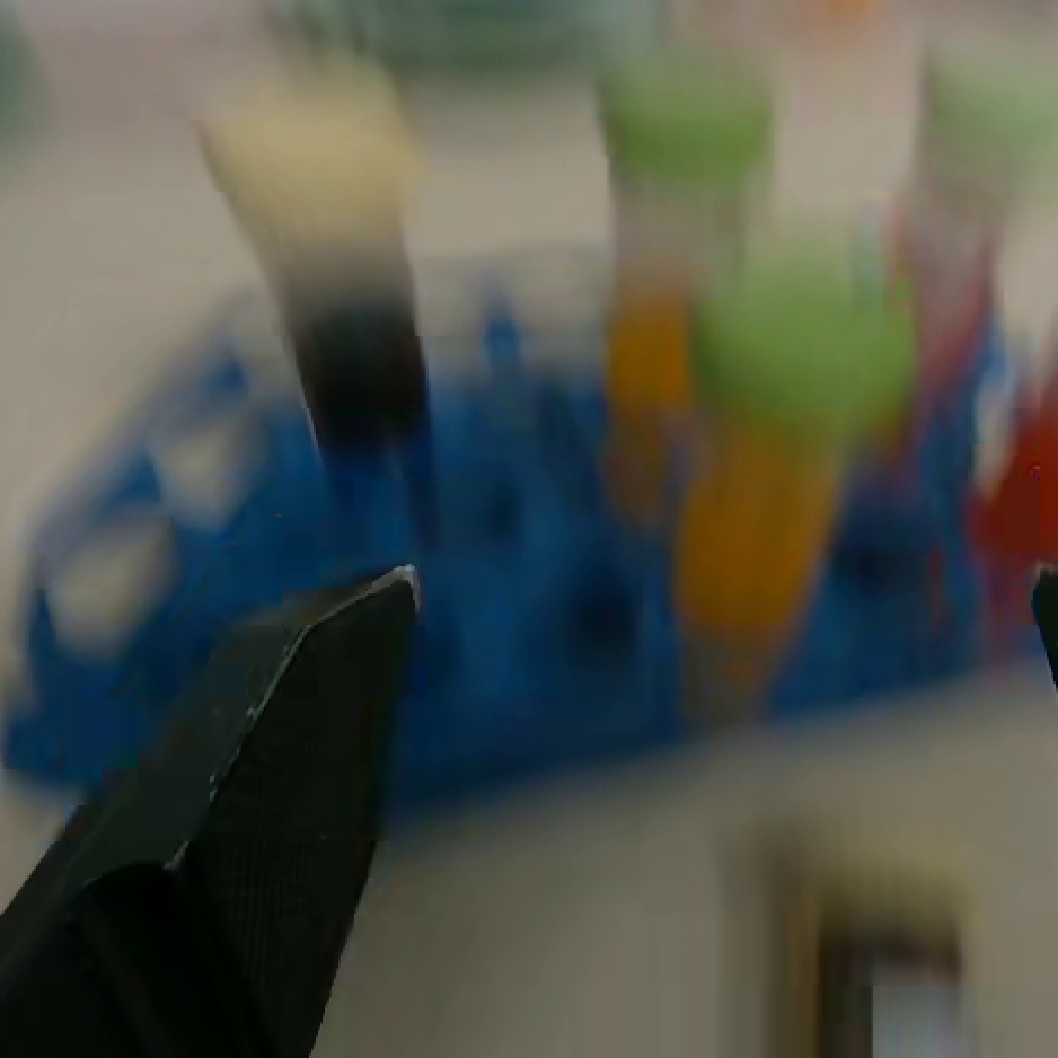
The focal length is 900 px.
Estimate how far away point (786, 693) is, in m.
0.205
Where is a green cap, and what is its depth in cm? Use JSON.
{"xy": [684, 111], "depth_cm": 16.0}
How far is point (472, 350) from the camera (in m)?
0.224
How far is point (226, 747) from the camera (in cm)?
6.2
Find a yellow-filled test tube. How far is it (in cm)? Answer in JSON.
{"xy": [801, 348], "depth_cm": 12.5}
